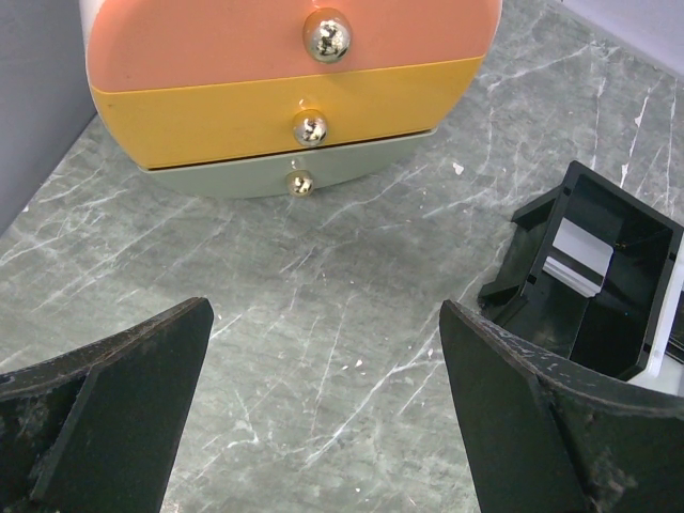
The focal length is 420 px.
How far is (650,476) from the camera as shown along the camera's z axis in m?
0.056

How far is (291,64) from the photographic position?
213 millimetres

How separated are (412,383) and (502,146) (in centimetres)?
26.9

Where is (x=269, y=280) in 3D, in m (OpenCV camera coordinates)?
(-0.063, 0.019, 0.370)

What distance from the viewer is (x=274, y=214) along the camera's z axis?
0.385 meters

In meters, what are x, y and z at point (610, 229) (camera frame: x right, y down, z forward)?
(0.263, -0.029, 0.404)

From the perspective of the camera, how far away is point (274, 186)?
348 millimetres

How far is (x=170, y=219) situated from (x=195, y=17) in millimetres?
223

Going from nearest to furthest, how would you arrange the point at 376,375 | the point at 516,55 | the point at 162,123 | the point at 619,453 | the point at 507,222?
the point at 619,453 → the point at 162,123 → the point at 376,375 → the point at 507,222 → the point at 516,55

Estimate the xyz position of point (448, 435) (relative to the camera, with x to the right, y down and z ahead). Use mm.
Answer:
(95, 156, 368)

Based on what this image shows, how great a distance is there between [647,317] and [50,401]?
0.412 metres

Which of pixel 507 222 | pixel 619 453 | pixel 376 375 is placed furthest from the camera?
pixel 507 222

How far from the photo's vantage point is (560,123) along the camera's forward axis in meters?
0.472

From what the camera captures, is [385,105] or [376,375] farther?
[376,375]

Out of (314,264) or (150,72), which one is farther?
(314,264)

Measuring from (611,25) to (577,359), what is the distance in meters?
0.425

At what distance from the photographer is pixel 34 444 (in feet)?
0.231

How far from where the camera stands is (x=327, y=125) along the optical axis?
0.900 ft

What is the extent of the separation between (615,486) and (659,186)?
21.33 inches

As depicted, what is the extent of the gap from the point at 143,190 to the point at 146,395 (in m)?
0.303

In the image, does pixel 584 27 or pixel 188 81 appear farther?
pixel 584 27

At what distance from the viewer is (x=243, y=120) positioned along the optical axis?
246mm

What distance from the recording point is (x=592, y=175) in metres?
0.364
